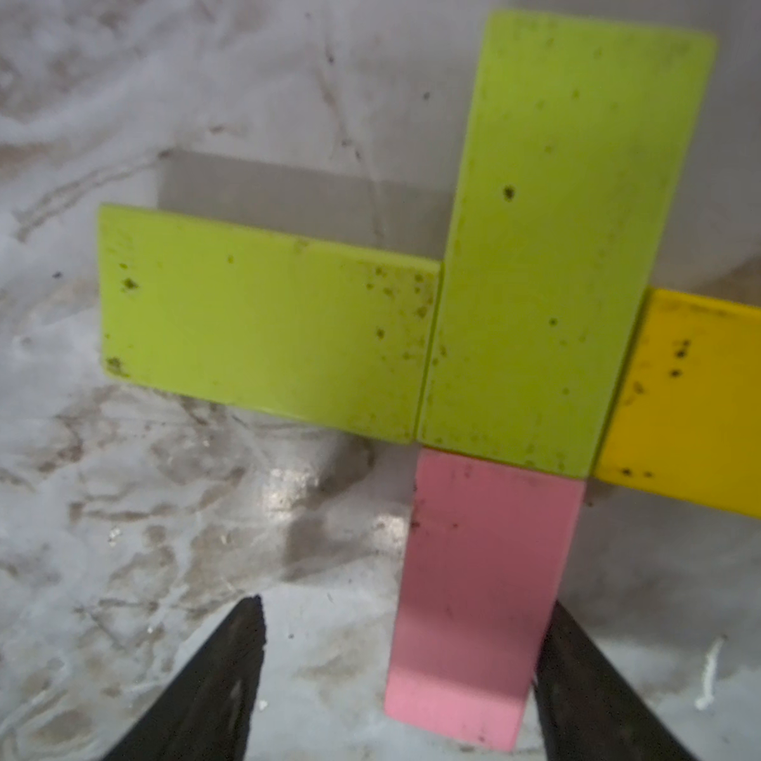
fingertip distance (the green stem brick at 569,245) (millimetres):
80
